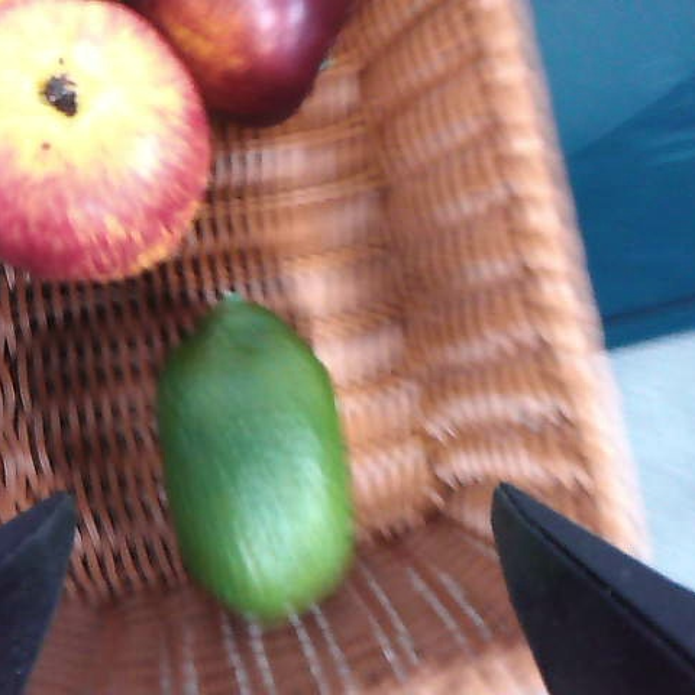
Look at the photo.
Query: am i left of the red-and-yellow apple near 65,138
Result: Nope.
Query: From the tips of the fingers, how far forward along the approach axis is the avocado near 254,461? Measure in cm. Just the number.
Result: 3.7
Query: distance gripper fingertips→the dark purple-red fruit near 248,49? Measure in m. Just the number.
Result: 0.124
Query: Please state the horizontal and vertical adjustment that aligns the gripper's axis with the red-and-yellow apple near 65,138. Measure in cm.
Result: left 5.1; up 6.3
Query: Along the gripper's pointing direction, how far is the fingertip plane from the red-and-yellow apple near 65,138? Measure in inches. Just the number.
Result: 2.1
